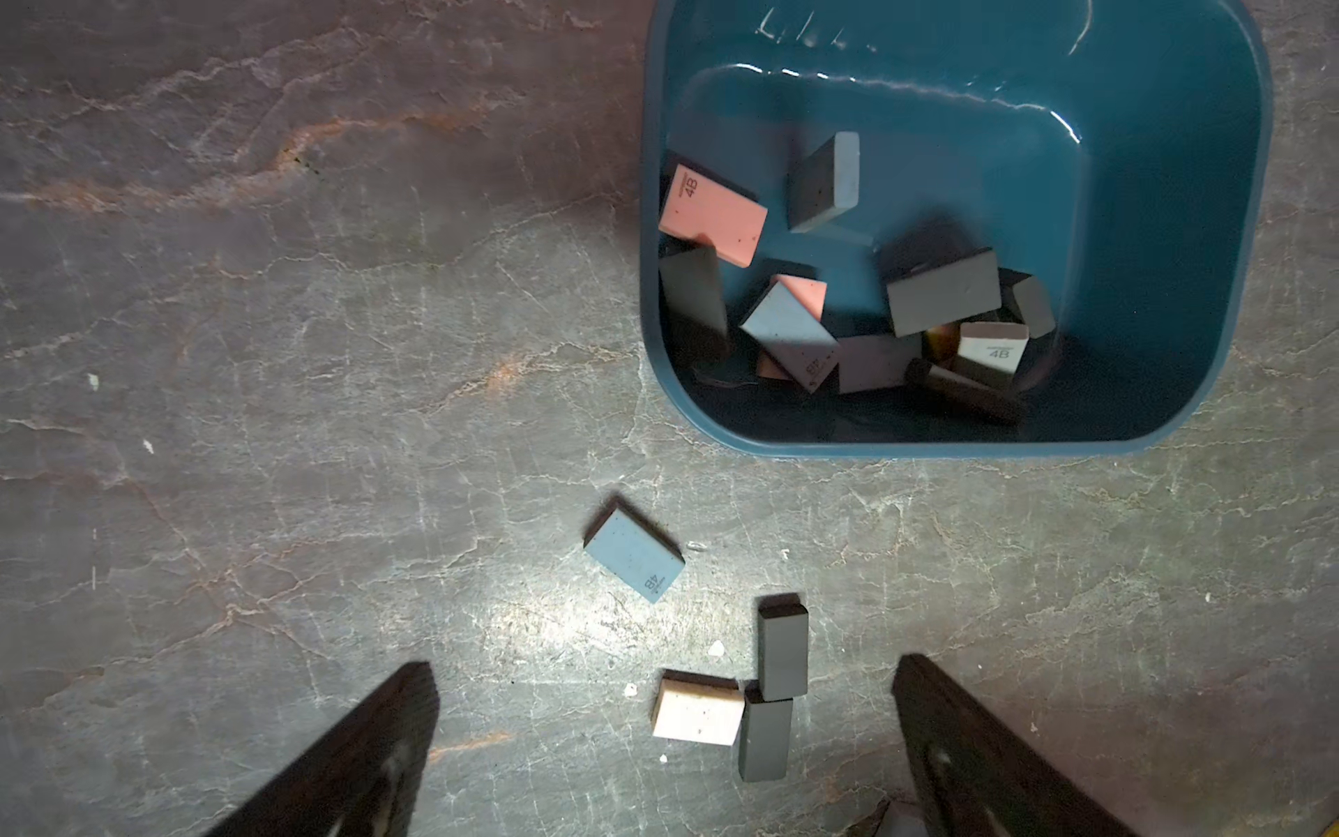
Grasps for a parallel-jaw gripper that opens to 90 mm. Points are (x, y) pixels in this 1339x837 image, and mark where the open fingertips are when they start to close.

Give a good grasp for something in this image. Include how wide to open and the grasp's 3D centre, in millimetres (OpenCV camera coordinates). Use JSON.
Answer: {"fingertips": [[761, 259], [854, 120]], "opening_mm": 68, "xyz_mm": [62, -92, 205]}

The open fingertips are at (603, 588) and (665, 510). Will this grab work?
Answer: Yes

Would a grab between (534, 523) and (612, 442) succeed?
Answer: No

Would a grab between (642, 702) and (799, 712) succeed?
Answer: Yes

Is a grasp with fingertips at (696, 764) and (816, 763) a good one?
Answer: Yes

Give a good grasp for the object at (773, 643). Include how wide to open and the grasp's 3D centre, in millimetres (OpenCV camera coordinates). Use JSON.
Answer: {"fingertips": [[649, 679], [806, 698]], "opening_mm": 90, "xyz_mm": [35, 136, 250]}

